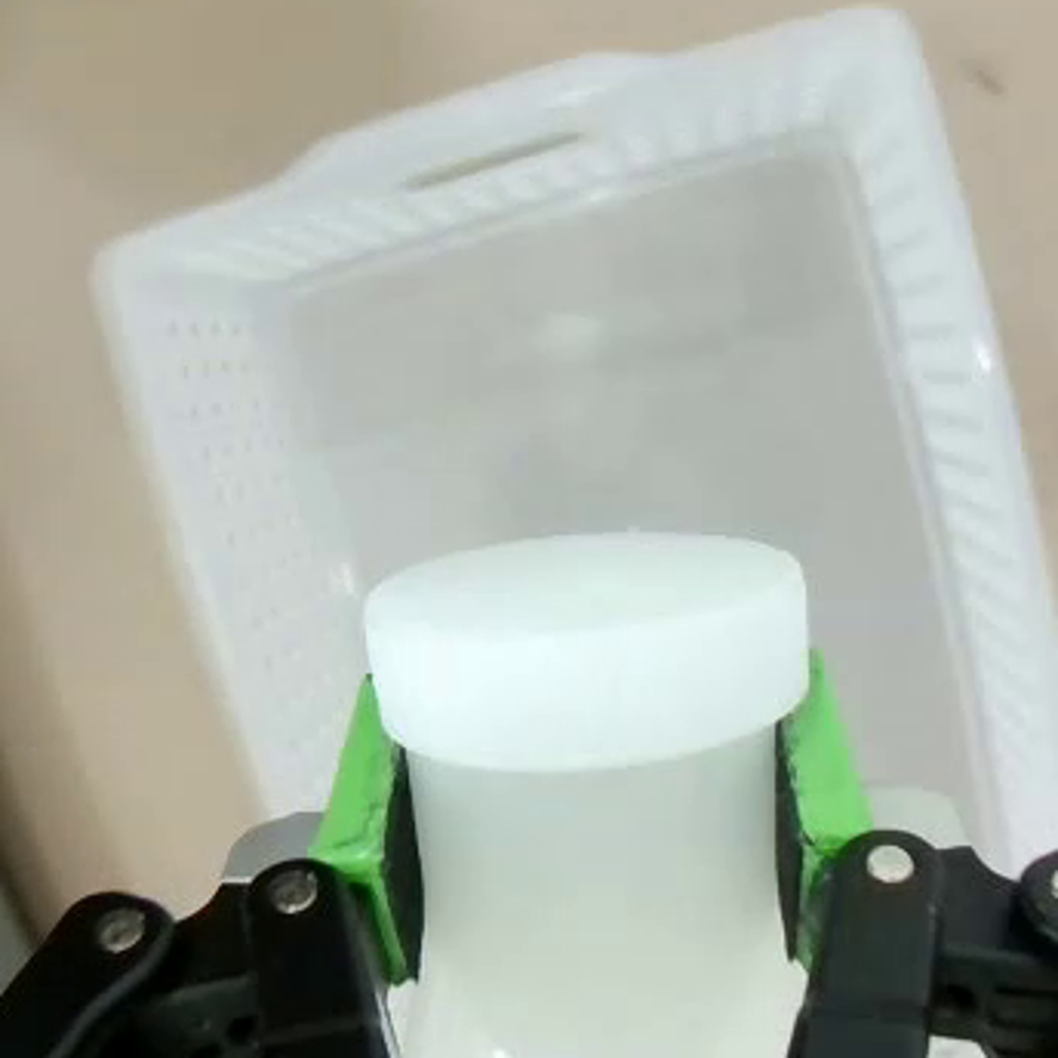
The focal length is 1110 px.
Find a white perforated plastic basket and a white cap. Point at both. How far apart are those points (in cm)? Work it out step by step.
White perforated plastic basket: pixel (595, 290), depth ≈ 33.3 cm
White cap: pixel (573, 650), depth ≈ 12.1 cm
Gap in the image plane ≈ 7.6 cm
Depth gap = 33.3 − 12.1 = 21.2 cm
Straight-line distance = √(gap in the image plane² + depth gap²) = √(7.6² + 21.2²) = 22.5 cm
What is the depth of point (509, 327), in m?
0.337
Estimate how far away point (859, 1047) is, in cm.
8.7
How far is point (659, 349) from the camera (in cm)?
33.3
